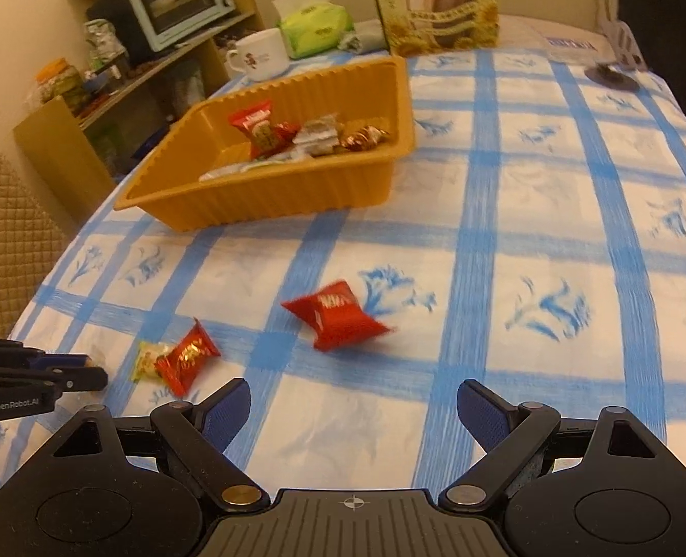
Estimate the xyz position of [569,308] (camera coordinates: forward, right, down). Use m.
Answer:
(0.214, 0.145, 0.018)

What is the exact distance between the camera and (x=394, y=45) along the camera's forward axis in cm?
53.4

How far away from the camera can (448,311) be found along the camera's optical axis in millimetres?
236

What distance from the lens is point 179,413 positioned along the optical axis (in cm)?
8.5

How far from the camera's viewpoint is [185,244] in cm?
35.0

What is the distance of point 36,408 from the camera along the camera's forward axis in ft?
0.575

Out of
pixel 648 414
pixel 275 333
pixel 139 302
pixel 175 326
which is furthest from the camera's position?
pixel 139 302

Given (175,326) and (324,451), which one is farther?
(175,326)

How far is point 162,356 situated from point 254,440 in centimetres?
9.7

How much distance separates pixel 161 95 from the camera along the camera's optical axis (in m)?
1.298

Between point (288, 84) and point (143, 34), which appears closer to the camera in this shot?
point (288, 84)

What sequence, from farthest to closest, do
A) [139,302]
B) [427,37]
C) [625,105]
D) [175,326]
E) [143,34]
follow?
[143,34] > [427,37] > [625,105] > [139,302] > [175,326]

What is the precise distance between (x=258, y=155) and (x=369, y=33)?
370 mm

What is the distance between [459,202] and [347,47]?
504mm

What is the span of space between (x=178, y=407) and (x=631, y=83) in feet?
2.108

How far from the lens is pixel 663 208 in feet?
0.796

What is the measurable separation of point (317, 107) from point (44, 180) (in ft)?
3.623

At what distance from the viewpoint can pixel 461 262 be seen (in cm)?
25.9

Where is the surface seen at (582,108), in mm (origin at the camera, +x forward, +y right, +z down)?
(359, 284, -208)

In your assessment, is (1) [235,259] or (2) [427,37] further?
(2) [427,37]

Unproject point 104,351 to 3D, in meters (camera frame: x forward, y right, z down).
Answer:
(0.289, -0.212, 0.063)

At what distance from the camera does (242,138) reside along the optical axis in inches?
17.93

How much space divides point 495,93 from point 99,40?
4.105 feet
